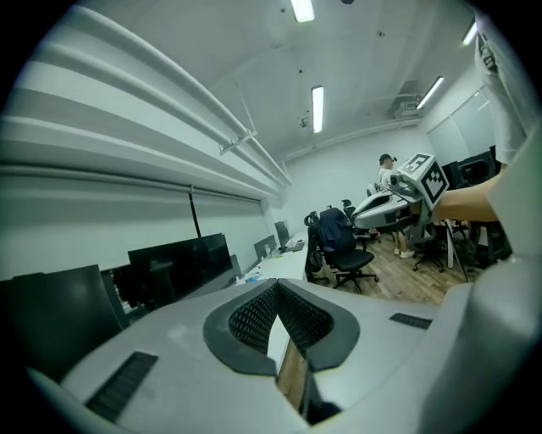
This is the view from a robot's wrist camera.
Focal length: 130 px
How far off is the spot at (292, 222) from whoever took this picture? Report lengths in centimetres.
346.1 cm.
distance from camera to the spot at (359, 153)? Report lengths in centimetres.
290.4 cm.
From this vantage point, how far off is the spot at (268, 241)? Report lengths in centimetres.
196.4 cm.
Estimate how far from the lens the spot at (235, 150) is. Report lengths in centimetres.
122.8 cm.
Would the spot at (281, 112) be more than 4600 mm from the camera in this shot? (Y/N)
N.
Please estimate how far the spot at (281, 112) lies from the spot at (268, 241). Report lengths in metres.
2.593 m.
